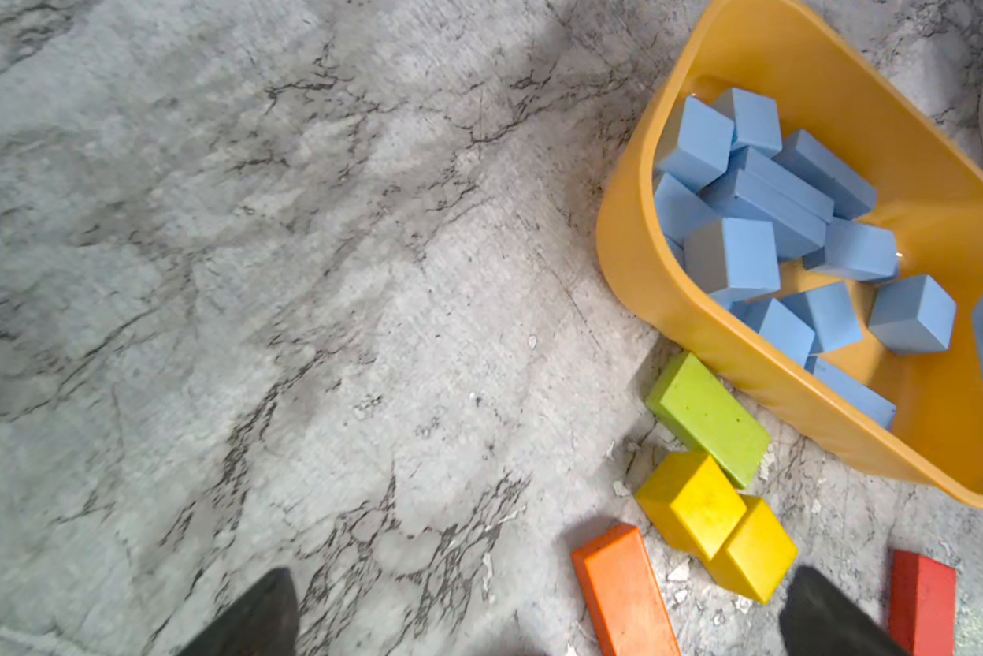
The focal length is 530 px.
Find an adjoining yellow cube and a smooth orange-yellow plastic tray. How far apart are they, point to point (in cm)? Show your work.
Adjoining yellow cube: pixel (691, 502), depth: about 21.6 cm
Smooth orange-yellow plastic tray: pixel (965, 439), depth: about 26.7 cm
Gap across the image: about 15.4 cm
Depth gap = 26.7 - 21.6 = 5.1 cm
Distance = sqrt(gap across the image^2 + depth gap^2) = sqrt(15.4^2 + 5.1^2) = 16.2 cm
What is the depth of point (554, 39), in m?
0.270
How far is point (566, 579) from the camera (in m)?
0.220
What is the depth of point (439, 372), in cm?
21.7
